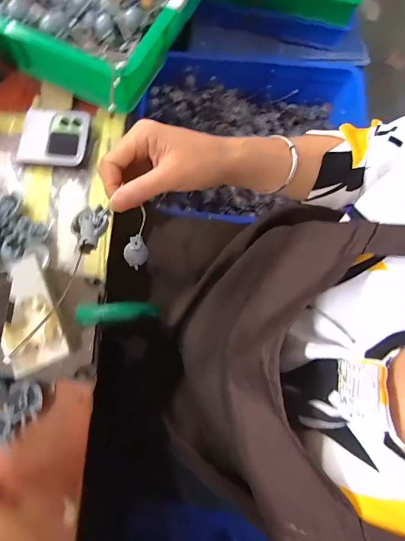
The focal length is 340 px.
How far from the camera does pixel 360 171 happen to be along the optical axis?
0.382 metres

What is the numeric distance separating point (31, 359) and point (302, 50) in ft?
4.005

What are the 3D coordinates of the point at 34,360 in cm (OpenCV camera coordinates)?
(-17.2, 8.8, 31.8)

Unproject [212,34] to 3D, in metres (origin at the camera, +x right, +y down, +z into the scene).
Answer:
(0.014, -0.769, 1.060)

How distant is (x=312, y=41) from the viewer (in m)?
1.098

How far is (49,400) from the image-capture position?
36.1 centimetres

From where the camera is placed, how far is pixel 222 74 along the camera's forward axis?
0.995 m

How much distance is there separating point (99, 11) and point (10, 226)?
0.324 metres

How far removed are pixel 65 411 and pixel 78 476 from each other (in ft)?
0.209

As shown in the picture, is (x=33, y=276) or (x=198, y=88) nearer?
(x=33, y=276)

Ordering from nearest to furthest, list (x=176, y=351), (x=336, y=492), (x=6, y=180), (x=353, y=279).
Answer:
1. (x=336, y=492)
2. (x=353, y=279)
3. (x=6, y=180)
4. (x=176, y=351)

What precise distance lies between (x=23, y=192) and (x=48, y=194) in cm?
3.2

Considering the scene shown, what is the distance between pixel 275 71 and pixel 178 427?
971 mm

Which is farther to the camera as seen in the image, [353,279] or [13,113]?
[13,113]

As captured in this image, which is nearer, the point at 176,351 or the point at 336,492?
the point at 336,492

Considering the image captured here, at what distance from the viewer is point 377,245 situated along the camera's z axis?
245 mm

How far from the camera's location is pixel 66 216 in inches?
15.64

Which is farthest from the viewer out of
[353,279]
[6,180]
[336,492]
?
[6,180]

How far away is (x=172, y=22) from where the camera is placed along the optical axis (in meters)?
0.410

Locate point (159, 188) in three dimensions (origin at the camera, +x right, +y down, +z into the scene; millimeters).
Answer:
(-40, -68, 269)

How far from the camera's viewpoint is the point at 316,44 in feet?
3.623

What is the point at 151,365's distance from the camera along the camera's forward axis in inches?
19.68

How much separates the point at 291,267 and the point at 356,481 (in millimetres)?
142
